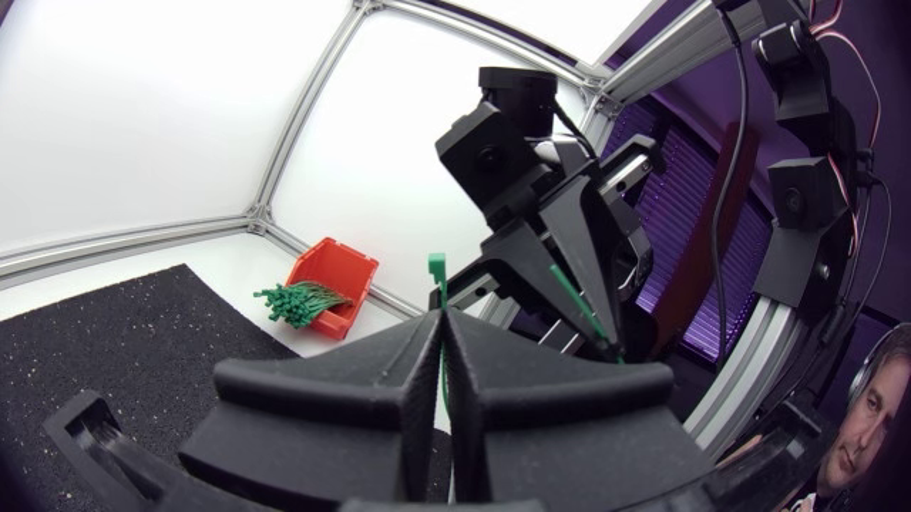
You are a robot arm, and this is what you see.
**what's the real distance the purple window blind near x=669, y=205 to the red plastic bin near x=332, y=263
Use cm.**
Roughly 277.9 centimetres.

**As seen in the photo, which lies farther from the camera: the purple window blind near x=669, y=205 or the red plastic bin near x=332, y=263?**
Farther: the purple window blind

